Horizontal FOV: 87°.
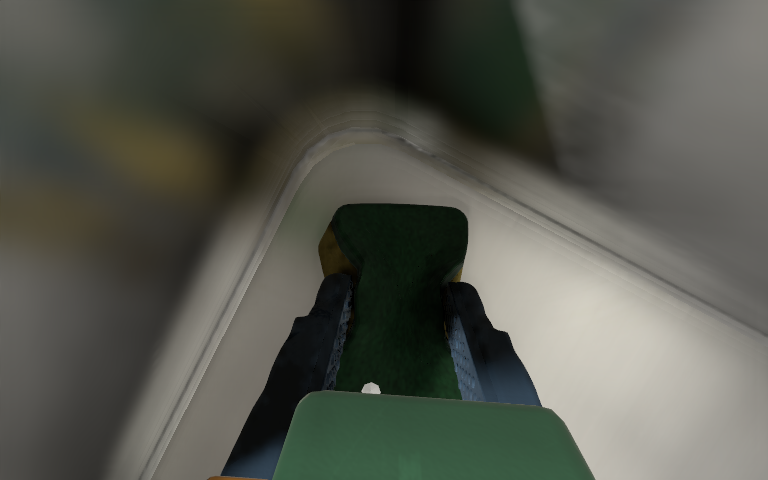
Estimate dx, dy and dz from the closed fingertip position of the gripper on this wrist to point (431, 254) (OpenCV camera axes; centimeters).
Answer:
(1.4, -1.7, 0.5)

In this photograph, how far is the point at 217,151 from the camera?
14.6 centimetres

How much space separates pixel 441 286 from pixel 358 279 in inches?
1.31

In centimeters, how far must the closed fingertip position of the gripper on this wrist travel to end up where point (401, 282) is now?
0.7

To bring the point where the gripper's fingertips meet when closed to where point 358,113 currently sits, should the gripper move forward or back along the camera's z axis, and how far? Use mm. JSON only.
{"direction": "forward", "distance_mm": 40}

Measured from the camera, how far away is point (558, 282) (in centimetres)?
24.7

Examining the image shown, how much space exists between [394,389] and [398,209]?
0.245ft

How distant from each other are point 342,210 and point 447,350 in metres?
0.069

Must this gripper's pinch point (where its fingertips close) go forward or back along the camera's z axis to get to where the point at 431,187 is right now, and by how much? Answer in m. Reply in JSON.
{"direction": "forward", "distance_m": 0.076}

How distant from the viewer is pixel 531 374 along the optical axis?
0.827ft

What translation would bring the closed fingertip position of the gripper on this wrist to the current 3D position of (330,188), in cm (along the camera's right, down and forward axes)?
(-3.8, -5.4, 7.7)

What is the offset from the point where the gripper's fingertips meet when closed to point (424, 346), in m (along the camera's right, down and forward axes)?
(0.009, 0.017, -0.013)

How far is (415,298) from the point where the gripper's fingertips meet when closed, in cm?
0.8

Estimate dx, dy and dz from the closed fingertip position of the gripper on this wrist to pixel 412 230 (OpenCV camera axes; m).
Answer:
(0.006, -0.027, 0.009)

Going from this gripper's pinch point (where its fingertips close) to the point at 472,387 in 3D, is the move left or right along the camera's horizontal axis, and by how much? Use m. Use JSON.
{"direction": "right", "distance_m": 0.018}

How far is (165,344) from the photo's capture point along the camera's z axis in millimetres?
190

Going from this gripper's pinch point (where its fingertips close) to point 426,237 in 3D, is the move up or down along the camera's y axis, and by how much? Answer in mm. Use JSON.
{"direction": "up", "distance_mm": 24}

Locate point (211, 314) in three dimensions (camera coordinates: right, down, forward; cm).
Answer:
(-9.7, 4.2, 23.1)

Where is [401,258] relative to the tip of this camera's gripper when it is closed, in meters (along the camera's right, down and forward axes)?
(0.001, -0.015, 0.002)

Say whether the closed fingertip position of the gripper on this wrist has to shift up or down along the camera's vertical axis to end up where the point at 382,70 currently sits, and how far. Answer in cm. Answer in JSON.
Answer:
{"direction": "up", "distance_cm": 8.3}
